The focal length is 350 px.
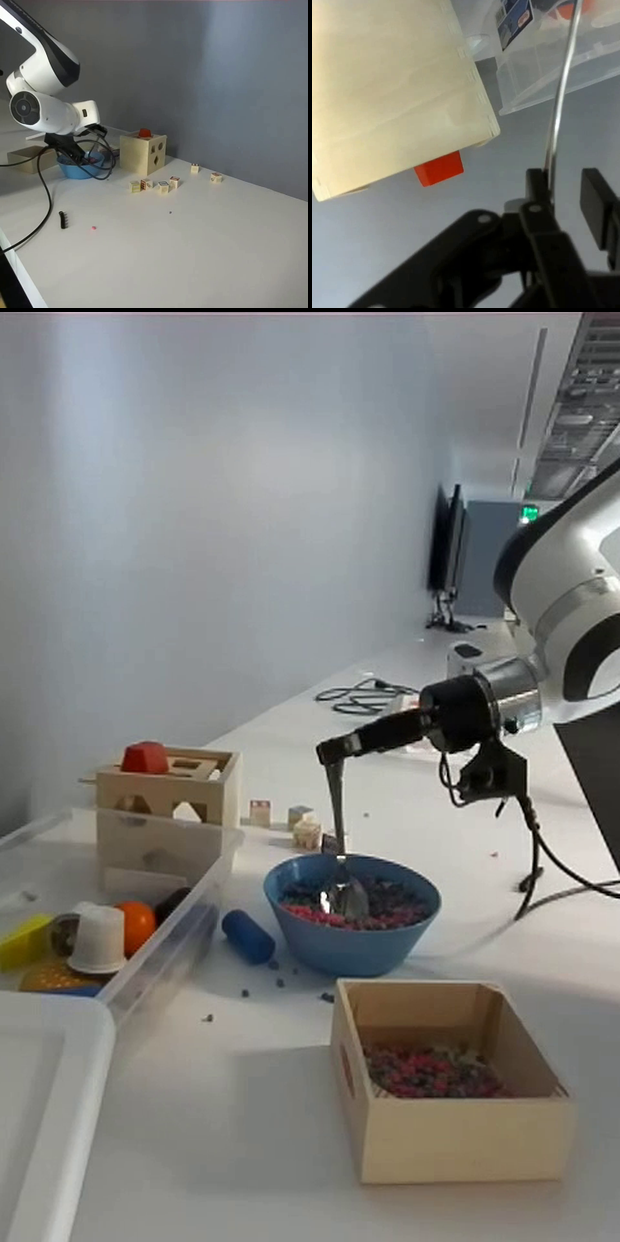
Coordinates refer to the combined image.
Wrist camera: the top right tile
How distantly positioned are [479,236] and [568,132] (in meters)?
0.52

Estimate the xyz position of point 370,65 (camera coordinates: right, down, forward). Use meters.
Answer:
(-0.069, -0.065, 0.266)

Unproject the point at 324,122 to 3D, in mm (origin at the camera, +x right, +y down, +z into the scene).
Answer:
(-100, -22, 264)

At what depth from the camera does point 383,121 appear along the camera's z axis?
0.867 ft

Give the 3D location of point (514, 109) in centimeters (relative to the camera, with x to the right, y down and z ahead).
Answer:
(6.0, -5.4, 42.7)

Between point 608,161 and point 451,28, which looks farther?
point 608,161

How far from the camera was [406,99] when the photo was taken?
0.27 metres

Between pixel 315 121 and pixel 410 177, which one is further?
pixel 410 177

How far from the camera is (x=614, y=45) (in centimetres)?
24.7

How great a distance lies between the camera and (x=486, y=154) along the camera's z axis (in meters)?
0.56

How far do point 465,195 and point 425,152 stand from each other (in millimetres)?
298

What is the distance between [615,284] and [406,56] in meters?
0.22

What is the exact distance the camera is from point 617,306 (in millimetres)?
82

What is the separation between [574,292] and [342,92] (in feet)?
0.76

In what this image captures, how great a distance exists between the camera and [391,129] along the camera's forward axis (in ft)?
0.87

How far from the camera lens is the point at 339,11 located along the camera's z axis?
0.879 feet

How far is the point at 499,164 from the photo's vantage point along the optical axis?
56.6 cm

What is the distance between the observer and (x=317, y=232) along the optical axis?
518mm

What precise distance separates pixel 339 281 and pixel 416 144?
0.34m

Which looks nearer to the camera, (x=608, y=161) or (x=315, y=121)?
(x=315, y=121)

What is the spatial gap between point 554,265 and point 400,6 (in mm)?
238
